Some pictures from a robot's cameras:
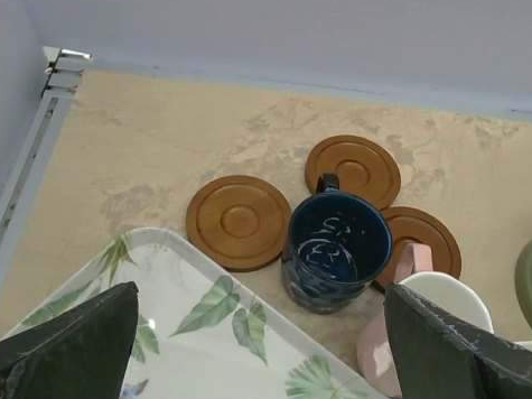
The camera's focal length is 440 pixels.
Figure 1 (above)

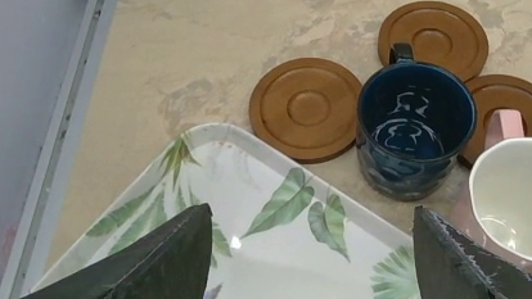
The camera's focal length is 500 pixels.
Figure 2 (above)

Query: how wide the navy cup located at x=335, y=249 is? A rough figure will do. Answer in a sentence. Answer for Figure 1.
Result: A gripper closing on the navy cup located at x=335, y=249 needs an opening of about 9 centimetres.
